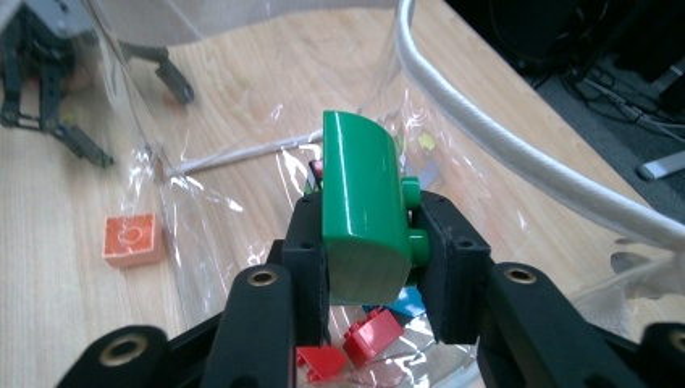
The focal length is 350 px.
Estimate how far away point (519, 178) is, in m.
0.362
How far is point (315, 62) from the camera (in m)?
0.413
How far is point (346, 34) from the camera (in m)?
0.452
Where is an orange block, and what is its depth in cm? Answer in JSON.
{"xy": [131, 230], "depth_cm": 24.6}
